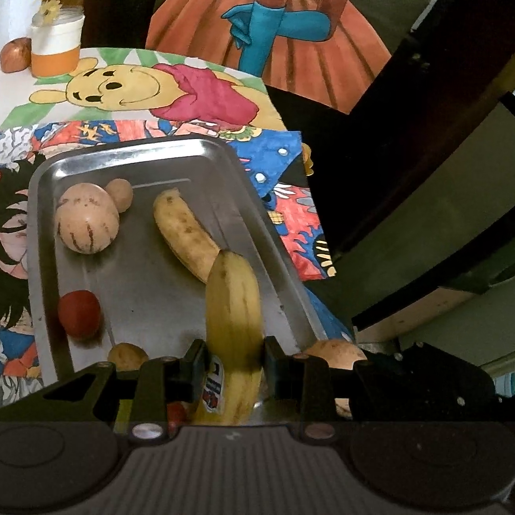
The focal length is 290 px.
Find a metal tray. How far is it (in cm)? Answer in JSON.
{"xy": [136, 159], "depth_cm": 25.8}
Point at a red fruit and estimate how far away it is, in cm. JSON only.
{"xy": [79, 313], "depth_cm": 16.4}
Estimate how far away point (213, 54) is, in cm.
55.8
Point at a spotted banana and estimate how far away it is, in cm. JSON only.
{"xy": [185, 234], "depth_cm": 20.3}
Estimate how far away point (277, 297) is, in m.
0.24
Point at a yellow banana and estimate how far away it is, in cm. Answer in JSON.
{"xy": [233, 301], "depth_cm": 13.5}
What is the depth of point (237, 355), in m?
0.13
